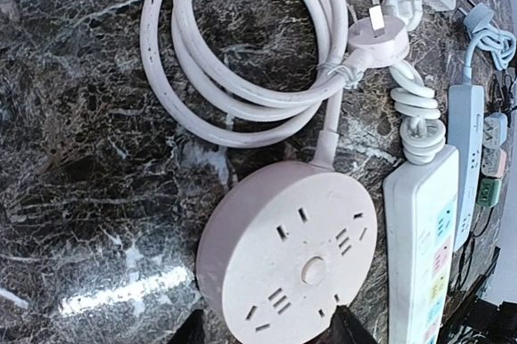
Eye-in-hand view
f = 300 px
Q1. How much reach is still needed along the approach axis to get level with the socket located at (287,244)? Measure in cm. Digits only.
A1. 4.1

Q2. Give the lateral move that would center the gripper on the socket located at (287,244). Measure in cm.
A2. 0.8 to the right

